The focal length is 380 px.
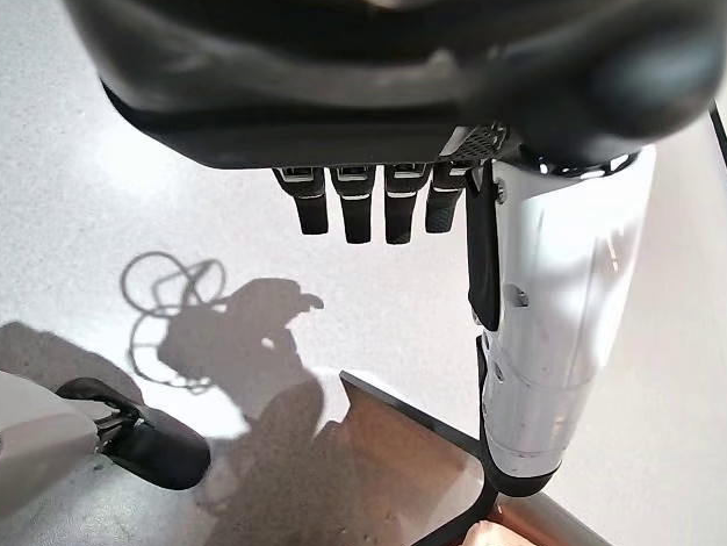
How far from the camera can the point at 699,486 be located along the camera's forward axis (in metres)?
0.849

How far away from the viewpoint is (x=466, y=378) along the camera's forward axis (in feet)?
2.056

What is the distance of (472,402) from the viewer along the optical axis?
0.620 meters

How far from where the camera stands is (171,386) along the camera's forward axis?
45.7 centimetres

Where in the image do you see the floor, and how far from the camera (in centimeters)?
(165,169), 51.5 centimeters

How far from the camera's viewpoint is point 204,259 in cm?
50.7

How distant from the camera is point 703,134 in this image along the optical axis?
1174mm

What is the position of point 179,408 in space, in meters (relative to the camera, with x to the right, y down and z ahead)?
(-0.218, 0.160, 0.455)

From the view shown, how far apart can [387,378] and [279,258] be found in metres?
0.241

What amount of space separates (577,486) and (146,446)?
2.437 ft

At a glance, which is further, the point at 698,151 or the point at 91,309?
the point at 698,151

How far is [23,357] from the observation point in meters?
0.411

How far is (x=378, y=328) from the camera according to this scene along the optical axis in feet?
1.918

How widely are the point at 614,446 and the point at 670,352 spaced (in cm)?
31.5

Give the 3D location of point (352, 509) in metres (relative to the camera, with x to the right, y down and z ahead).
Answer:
(-0.014, 0.317, 0.510)

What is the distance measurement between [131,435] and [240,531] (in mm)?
179

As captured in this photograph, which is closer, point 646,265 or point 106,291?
point 106,291
